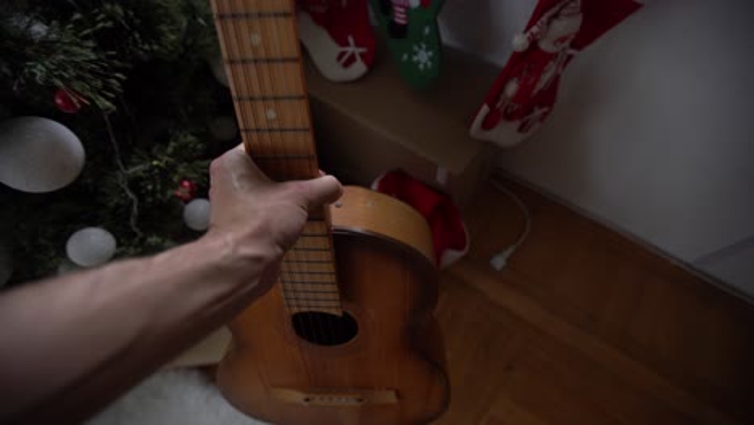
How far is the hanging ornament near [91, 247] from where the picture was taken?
0.644 meters.
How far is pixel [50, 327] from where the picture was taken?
0.359 meters.
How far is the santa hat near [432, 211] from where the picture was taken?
0.934 meters.
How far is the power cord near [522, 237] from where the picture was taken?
1.041 meters.
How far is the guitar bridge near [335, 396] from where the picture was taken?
0.727 meters.
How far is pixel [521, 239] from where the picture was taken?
1.041 meters.
